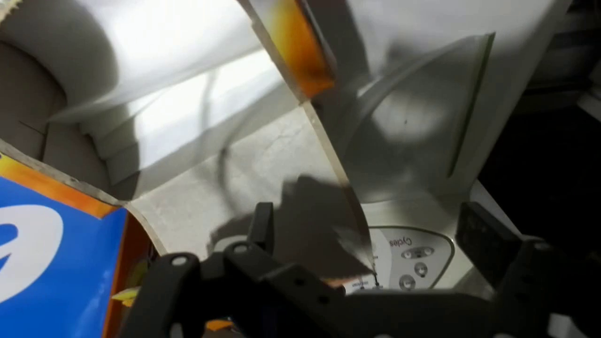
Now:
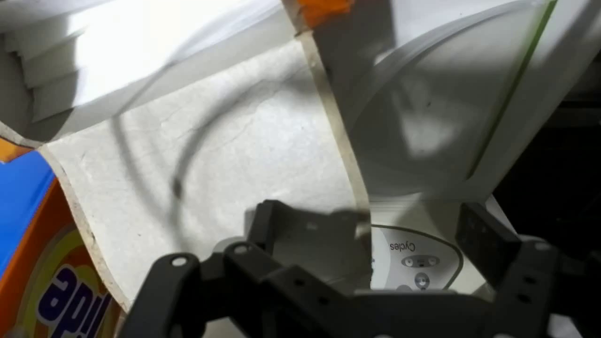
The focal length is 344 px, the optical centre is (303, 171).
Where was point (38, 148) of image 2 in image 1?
[125, 205]
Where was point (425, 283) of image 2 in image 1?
[424, 271]
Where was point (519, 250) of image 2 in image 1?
on the gripper
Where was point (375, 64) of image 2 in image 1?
[359, 96]
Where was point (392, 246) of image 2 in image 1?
[392, 242]
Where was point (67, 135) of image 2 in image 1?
[145, 193]
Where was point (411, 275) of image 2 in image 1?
[410, 265]
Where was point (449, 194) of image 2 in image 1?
[435, 191]
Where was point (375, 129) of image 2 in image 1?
[365, 146]
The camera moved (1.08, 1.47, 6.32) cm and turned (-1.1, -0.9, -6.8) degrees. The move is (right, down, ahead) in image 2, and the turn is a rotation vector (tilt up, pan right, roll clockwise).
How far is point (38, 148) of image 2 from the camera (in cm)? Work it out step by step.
Match in image 1: (125, 205)
Lens distortion: small
With the camera's turn undone = (125, 205) rotated by (1.1, 0.9, 6.8) degrees = (130, 177)
Shift in x = 130 - 38 = 92 px
Pixels from centre = 130 - 303 = -173 px
Depth = (focal length * move right - pixels from centre * move ahead) / shift = (344 * 1.08 - (-173) * 6.32) / 92 = (371.52 - (-1093.36)) / 92 = 1464.88 / 92 = 15.9 cm
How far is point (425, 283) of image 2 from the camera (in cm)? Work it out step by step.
Match in image 1: (424, 271)
Lens distortion: small
With the camera's turn undone = (424, 271) rotated by (1.1, 0.9, 6.8) degrees = (417, 278)
Shift in x = 417 - 425 = -8 px, too small to triangulate
Depth by eye ≈ 42.2 cm
